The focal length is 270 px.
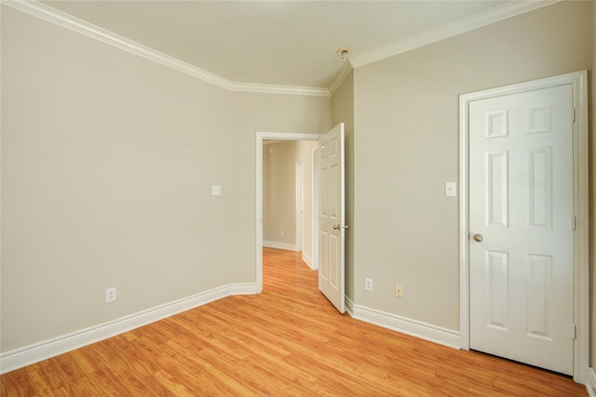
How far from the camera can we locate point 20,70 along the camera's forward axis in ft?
6.33

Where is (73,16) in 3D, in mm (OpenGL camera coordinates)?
(-1782, 1446, -2111)

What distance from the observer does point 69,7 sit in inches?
79.5

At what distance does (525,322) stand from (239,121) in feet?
11.2

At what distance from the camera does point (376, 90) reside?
8.63ft

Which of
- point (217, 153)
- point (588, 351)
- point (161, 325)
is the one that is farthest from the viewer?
point (217, 153)

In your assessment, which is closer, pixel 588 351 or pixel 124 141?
pixel 588 351

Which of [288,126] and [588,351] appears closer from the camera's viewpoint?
[588,351]

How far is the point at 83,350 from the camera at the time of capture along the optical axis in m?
2.14

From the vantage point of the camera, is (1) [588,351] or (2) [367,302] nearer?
(1) [588,351]

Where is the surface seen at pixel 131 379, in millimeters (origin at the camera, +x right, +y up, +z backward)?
(-1130, -1235, -1812)

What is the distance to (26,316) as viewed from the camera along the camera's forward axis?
1951mm

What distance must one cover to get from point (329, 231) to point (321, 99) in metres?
1.77

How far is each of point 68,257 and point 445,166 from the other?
320cm

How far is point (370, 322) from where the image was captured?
2.65 metres

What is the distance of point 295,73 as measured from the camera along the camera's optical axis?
3096mm

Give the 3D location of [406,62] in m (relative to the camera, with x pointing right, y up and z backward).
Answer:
(1.01, 1.26, -2.47)

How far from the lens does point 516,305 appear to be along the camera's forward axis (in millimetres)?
1987

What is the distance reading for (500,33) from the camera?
2.04 meters

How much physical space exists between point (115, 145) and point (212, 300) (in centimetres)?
198

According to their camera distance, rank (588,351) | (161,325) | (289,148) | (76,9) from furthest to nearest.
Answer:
(289,148) → (161,325) → (76,9) → (588,351)

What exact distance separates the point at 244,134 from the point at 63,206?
197cm

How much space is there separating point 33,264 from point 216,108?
2259 mm
